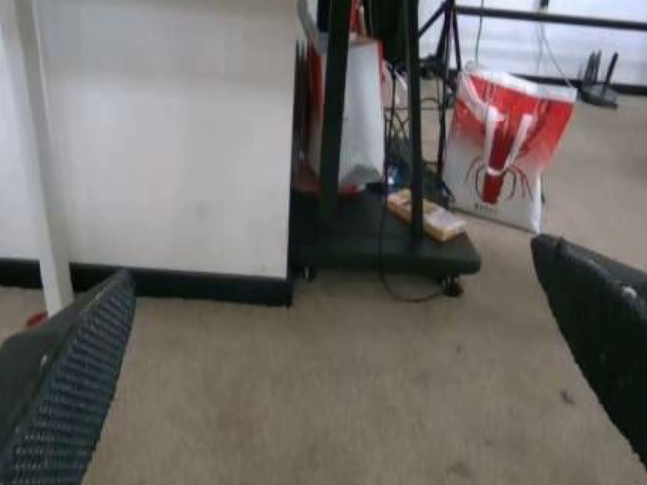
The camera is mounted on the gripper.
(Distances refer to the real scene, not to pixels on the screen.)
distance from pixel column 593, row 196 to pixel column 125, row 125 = 58.9 inches
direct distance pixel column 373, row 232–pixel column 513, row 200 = 19.1 inches
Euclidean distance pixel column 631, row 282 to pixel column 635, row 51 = 135.8 inches
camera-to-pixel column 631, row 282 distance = 3.7 inches
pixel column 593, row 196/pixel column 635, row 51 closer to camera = Pixel column 593, row 196
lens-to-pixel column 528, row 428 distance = 31.7 inches
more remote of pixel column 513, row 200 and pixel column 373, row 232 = Pixel column 513, row 200
